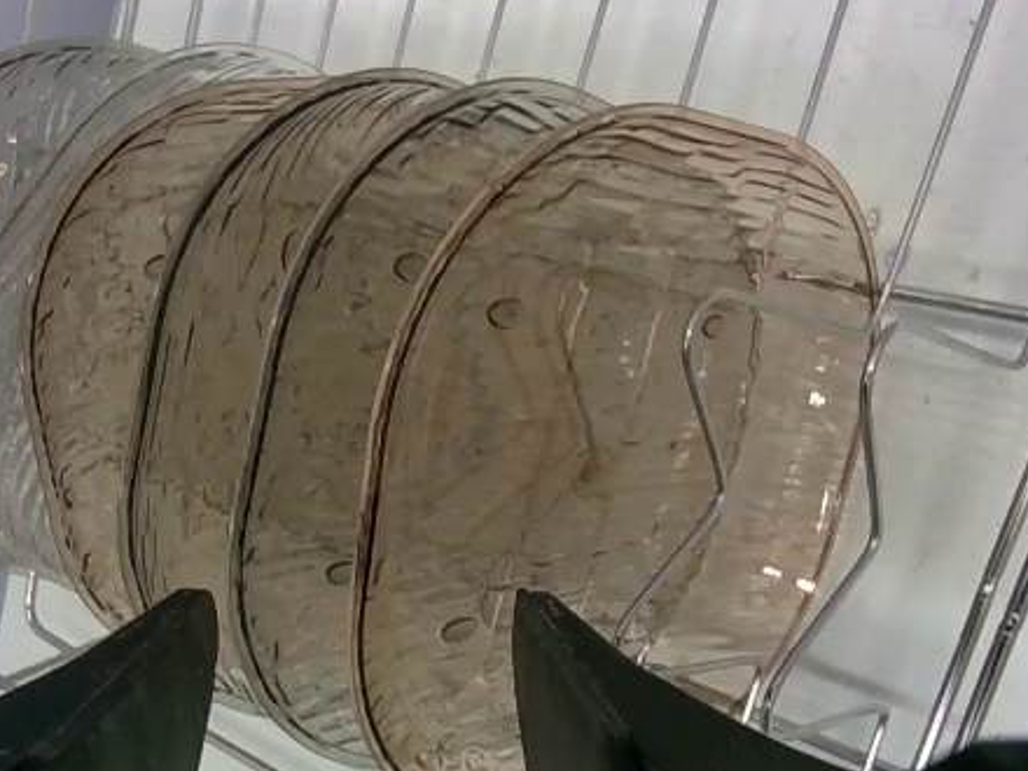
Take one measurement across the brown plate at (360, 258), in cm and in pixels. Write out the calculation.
Real size ≈ 12.2 cm
Edges: (262, 704), (482, 85)
Size in the image = √((482 − 262)² + (704 − 85)²) = 657 px
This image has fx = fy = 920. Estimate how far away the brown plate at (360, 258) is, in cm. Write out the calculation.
Distance = focal length × real size ÷ size in the image = 920 × 12.2 ÷ 657 = 17.1 cm
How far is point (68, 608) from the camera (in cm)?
40.7
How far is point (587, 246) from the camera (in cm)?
16.8
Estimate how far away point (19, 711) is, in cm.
9.3
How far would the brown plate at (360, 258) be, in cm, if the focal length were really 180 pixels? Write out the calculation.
Distance = focal length × real size ÷ size in the image = 180 × 12.2 ÷ 657 = 3.3 cm
